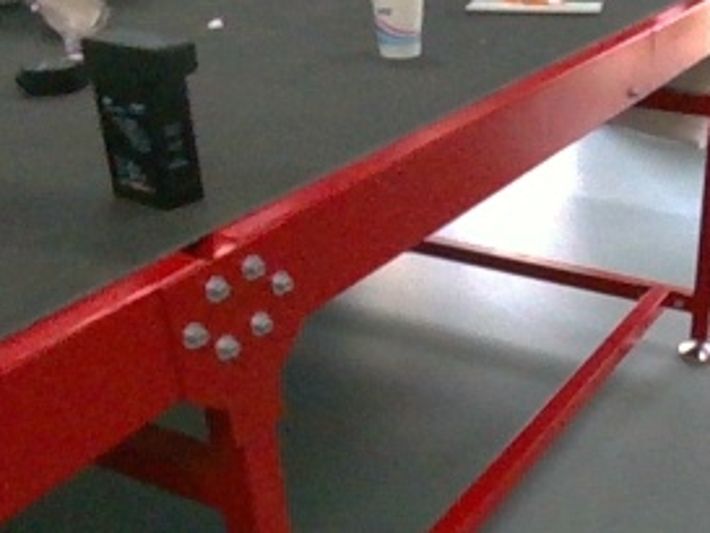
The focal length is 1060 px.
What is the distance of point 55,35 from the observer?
5.182ft

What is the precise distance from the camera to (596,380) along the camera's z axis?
1886 mm

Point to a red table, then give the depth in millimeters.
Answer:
(412,201), 1012 millimeters

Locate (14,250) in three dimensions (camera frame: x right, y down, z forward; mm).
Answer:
(-240, -9, 802)

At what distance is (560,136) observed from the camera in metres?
1.285

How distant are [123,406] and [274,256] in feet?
0.587

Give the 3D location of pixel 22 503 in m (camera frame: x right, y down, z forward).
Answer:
(-0.194, 0.142, 0.649)

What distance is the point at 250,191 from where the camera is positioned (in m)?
0.901

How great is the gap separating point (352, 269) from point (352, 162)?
0.330 feet

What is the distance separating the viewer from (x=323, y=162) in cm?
96.5

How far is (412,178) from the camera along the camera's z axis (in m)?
1.006

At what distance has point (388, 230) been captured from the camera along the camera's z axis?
980 mm

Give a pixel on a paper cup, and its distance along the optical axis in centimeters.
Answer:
(396,16), 134.6 centimeters

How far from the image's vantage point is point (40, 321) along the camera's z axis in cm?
69.3
